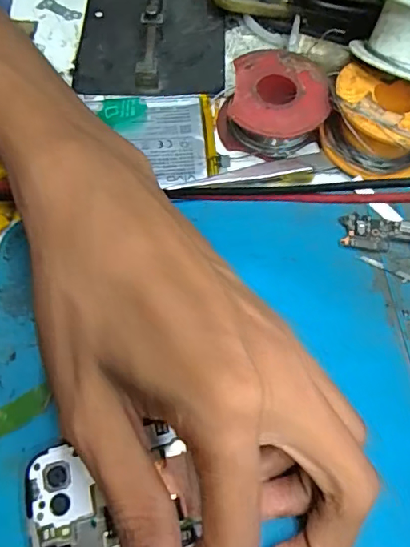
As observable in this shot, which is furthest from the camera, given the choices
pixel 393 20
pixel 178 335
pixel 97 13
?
pixel 97 13

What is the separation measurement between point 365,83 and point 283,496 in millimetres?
174

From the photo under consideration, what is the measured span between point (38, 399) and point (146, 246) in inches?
3.33

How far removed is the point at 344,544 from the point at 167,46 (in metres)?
0.245

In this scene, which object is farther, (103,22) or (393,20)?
(103,22)

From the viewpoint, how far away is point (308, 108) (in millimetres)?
215

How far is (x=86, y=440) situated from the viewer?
14.0 cm

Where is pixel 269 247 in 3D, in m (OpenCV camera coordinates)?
(0.028, -0.012, 0.214)

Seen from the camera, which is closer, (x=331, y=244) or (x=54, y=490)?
(x=54, y=490)

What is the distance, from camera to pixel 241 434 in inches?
4.88

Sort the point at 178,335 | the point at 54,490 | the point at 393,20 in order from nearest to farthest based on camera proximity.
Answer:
the point at 178,335 < the point at 54,490 < the point at 393,20

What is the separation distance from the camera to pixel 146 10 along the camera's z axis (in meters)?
0.254

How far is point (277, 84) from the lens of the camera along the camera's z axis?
0.224 m

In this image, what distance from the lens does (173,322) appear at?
5.13 inches

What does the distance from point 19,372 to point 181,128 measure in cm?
13.2

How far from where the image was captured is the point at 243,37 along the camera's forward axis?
10.82 inches

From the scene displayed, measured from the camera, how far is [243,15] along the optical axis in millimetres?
267

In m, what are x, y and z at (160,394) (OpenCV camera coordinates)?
(-0.011, 0.030, 0.127)

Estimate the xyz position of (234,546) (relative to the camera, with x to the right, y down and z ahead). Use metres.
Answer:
(0.008, 0.071, 0.133)

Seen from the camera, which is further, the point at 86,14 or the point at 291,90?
the point at 86,14

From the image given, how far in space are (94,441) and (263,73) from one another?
0.575ft

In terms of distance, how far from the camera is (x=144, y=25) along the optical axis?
261mm

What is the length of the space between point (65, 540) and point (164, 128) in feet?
0.572
